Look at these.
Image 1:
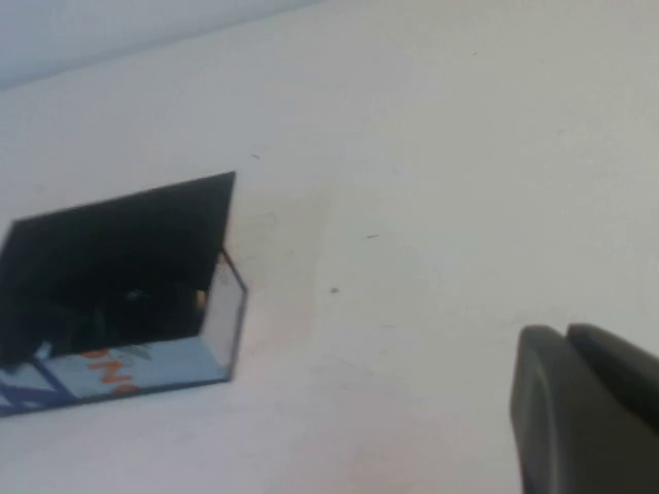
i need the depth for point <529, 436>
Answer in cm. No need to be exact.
11
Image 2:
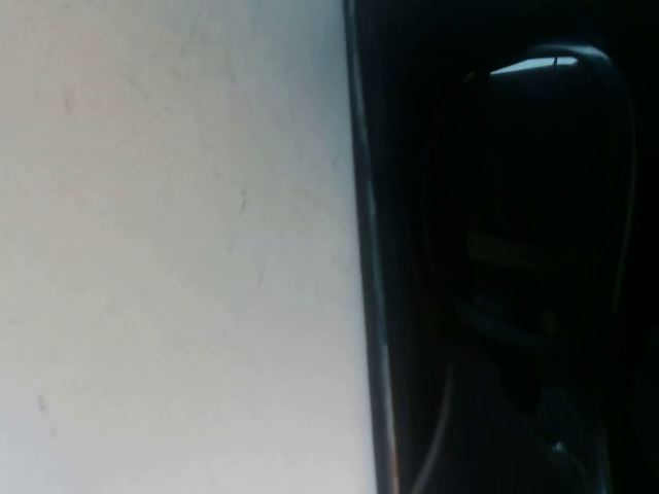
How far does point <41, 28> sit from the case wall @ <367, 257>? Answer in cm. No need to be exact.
10
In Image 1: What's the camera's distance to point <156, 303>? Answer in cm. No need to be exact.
33
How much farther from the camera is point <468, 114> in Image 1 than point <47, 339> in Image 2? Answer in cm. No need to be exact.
28
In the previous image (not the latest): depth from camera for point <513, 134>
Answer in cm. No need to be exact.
41
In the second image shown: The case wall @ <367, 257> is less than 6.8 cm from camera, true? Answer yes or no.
no
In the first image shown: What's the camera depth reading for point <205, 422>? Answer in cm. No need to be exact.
31
